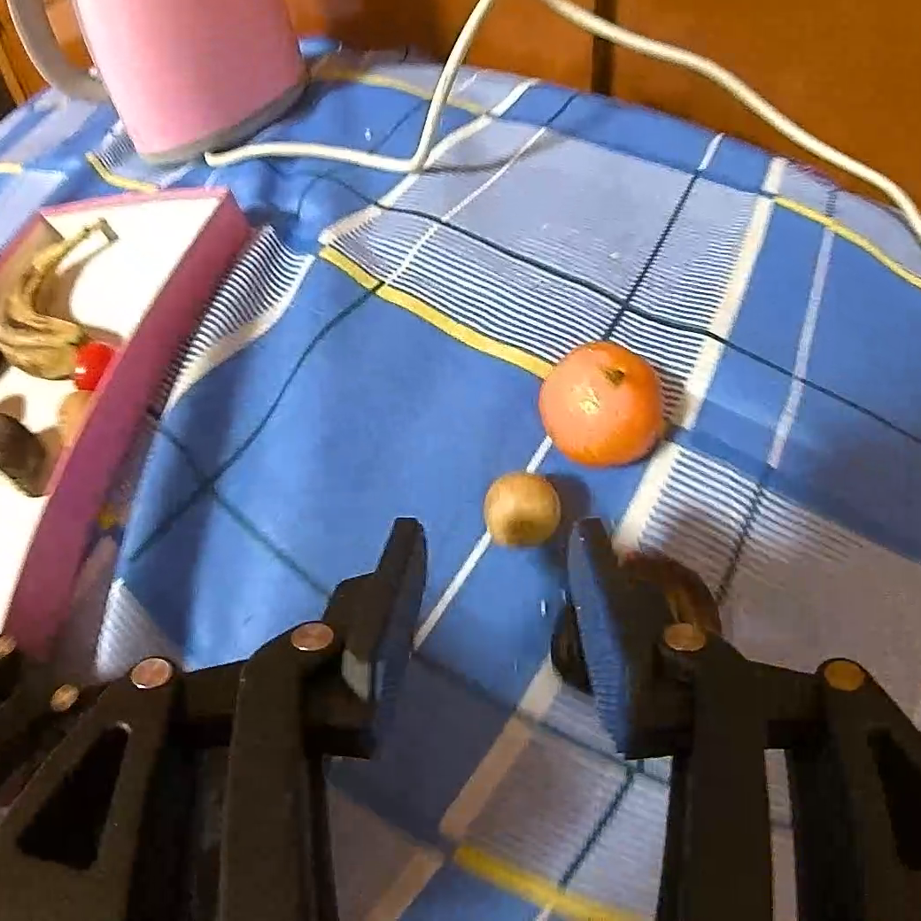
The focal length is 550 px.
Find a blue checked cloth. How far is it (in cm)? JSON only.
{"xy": [864, 471], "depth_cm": 17.0}
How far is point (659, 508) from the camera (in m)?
0.17
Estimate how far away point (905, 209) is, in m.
0.22
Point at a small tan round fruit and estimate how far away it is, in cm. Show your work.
Pixel: (520, 503)
Endpoints: (483, 509), (560, 509)
Size in pixels = 560 − 483 = 77 px
Real size ≈ 2.2 cm
Distance from the camera = focal length × real size ÷ size in pixels = 550 × 2.2 ÷ 77 = 15.7 cm
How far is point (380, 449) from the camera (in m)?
0.18
